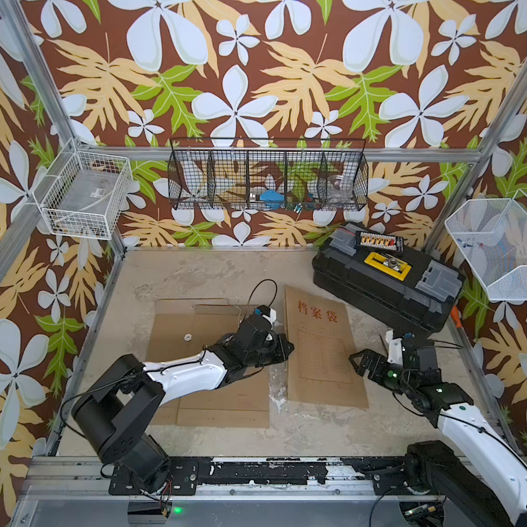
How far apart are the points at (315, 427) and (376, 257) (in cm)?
51.9
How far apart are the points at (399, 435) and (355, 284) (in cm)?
42.0
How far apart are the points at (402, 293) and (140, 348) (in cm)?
77.5
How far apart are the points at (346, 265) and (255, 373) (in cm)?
41.7
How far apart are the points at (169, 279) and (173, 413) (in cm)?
47.1
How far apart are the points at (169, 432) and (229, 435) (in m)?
0.154
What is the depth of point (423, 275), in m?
0.918
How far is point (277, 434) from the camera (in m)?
0.822
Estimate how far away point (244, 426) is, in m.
0.832
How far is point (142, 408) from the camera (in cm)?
44.5
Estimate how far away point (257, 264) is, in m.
1.213
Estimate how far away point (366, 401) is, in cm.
87.4
